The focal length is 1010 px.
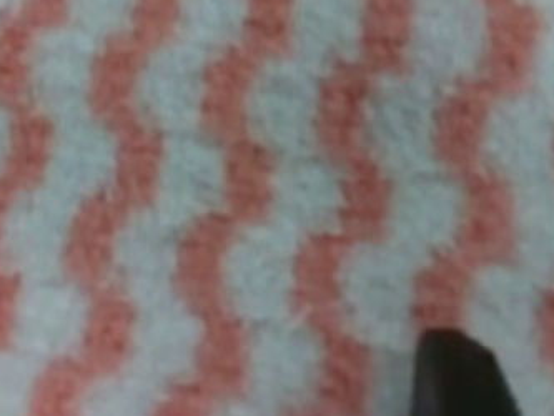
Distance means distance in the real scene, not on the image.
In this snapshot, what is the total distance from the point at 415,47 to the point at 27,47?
0.052m

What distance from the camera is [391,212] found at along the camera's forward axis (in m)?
0.140

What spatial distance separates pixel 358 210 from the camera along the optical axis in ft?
0.460

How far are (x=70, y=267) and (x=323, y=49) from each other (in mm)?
45

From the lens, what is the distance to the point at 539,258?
136mm

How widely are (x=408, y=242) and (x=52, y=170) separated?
49mm

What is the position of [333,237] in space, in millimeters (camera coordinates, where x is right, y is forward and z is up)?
(8, 140, -4)

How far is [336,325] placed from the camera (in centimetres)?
13.6

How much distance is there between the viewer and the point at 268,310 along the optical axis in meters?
0.135

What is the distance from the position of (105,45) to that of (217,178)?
24 millimetres

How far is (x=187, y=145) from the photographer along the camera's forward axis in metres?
0.136

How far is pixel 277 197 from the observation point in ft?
0.460

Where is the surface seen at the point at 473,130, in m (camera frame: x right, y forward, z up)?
(0.025, 0.133, 0.010)

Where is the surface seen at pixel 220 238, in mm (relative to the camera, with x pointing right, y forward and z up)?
(-8, 138, -4)

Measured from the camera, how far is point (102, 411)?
0.132 metres

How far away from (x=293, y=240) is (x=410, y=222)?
0.052 ft

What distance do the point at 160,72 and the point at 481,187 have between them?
0.045 meters

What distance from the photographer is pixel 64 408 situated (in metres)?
0.132
